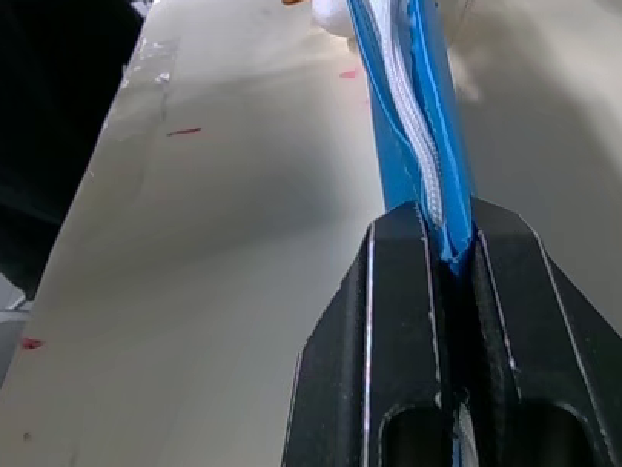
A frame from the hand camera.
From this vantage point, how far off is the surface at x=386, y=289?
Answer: Approx. 69 millimetres
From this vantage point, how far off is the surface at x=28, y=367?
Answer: Approx. 214 millimetres
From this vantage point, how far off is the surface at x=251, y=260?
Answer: Approx. 215 millimetres
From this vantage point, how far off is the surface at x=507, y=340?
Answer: Approx. 63 millimetres
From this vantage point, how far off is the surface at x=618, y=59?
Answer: Approx. 229 millimetres
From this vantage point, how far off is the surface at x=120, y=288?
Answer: Approx. 227 millimetres
